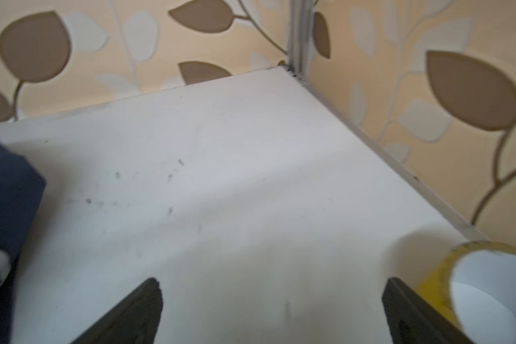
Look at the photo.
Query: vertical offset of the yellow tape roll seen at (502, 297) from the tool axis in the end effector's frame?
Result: 2.5 in down
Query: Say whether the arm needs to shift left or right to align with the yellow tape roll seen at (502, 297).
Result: right
